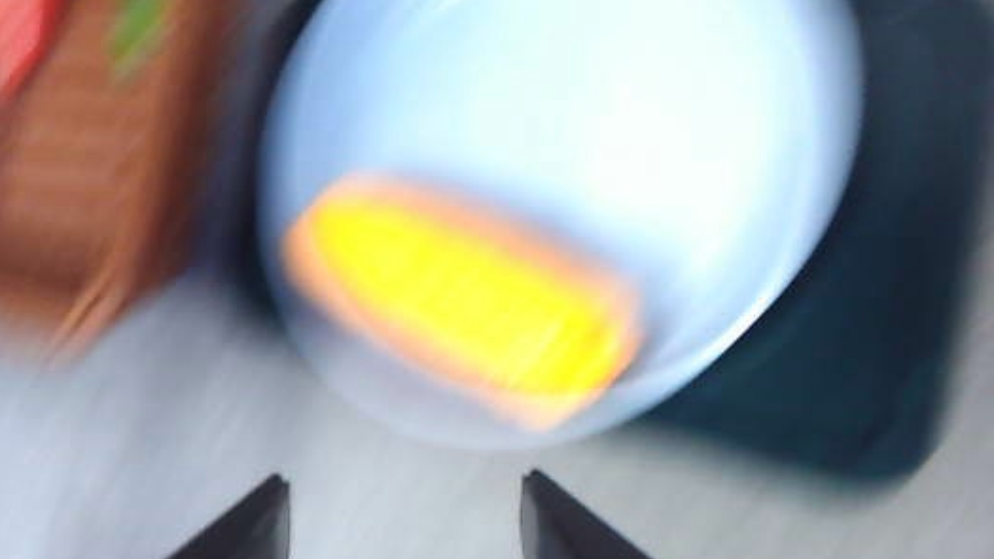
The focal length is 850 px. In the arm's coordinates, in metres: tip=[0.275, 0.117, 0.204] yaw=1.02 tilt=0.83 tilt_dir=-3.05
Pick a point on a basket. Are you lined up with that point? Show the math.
Basket: pixel (48, 146)
Going straight down, the gripper lands at: (708, 519)
Gap right in the image ~ -0.308 m
Gap up in the image ~ 0.183 m
Image right, in the arm's axes = (cos(yaw), sin(yaw)) = (cos(1.02), sin(1.02)) = (0.523, 0.852)
Image up, in the arm's axes = (-sin(yaw), cos(yaw)) = (-0.852, 0.523)
Move = gap right * image right + gap up * image up = -0.308 * (0.523, 0.852) + 0.183 * (-0.852, 0.523) = (-0.317, -0.167) m
New position = tip + move = (0.275, 0.117) + (-0.317, -0.167) = (-0.042, -0.050) m
Length of the move = sqrt((-0.317)**2 + (-0.167)**2) = 0.358 m
Lined up (within 0.02 m)? 0.358 >= 0.02, so no
